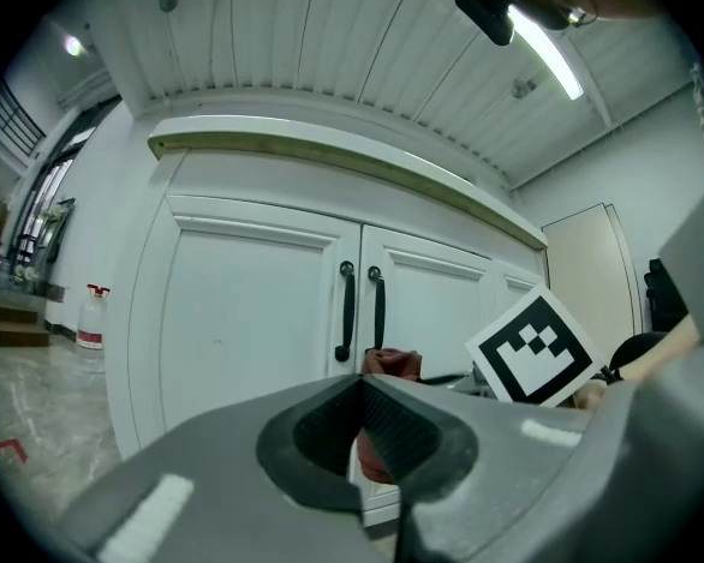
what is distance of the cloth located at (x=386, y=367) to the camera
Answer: 17.3 centimetres
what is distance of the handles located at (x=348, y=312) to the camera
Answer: 19.9 centimetres
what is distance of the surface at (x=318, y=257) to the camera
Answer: 23.1 centimetres
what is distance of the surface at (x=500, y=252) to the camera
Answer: 34.7 centimetres
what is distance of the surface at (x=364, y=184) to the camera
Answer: 26.8 centimetres
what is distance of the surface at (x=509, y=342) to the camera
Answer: 8.5 centimetres
